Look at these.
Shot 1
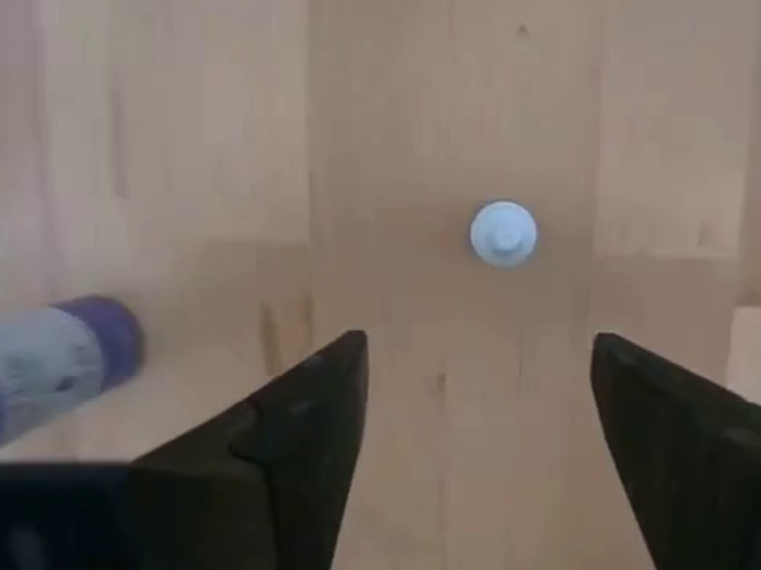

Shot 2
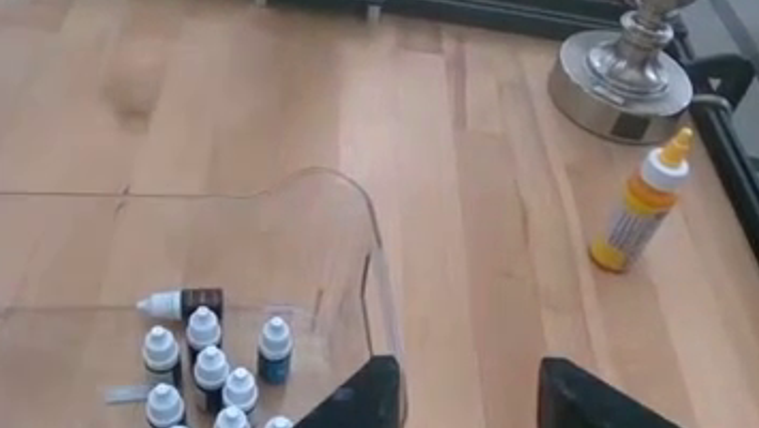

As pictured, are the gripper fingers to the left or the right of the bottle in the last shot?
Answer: left
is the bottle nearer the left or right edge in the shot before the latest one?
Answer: left
